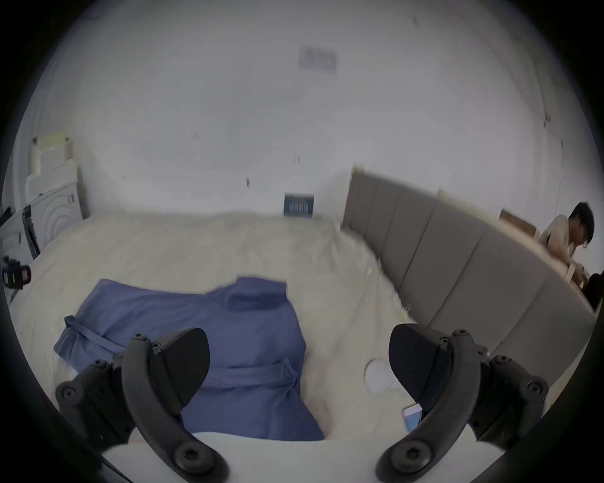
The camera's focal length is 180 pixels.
Please determine how far apart the surface at column 341, row 369 and the surface at column 424, row 121 are. Answer: It comes to 147 centimetres.
Please determine how far apart the surface at column 342, row 183 and the surface at column 279, row 184 are. Answer: It comes to 38 centimetres.
Please determine how far apart the surface at column 319, row 219 and the surface at column 410, row 269 are. Answer: It comes to 67 centimetres.
